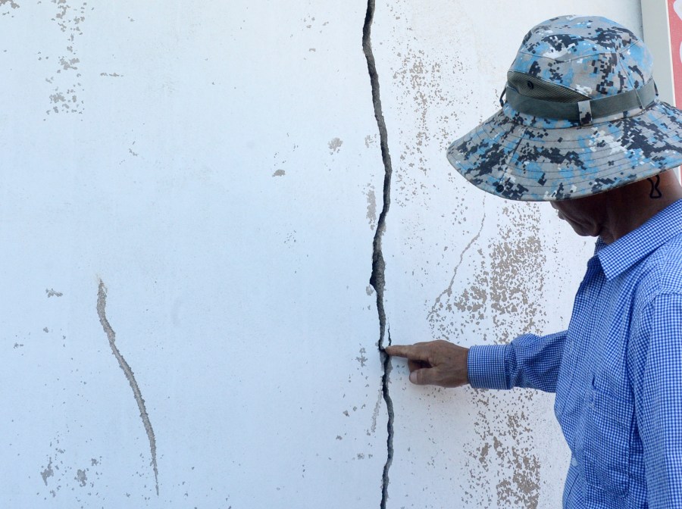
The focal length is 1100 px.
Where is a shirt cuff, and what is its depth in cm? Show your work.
Position in the image: (487, 366)
Edges: (487, 345), (487, 388)
Span in pixels = 388 - 345 = 43 px
True span ≈ 8.5 cm
Distance = focal length * true span / span in pixels = 1100 * 8.5 / 43 = 217.4 cm
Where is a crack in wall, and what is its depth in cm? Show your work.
Position in the image: (129, 375)
Edges: (100, 279), (157, 494)
Span in pixels = sqrt((157 - 100)^2 + (494 - 279)^2) = 222 px
True span ≈ 40.7 cm
Distance = focal length * true span / span in pixels = 1100 * 40.7 / 222 = 201.7 cm
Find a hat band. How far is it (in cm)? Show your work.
Position in the image: (583, 107)
Edges: (511, 107), (655, 98)
Span in pixels = sqrt((655 - 511)^2 + (107 - 98)^2) = 144 px
True span ≈ 22.8 cm
Distance = focal length * true span / span in pixels = 1100 * 22.8 / 144 = 174.2 cm
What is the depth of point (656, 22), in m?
2.81
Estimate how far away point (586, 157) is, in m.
1.72
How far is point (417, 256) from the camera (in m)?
2.31
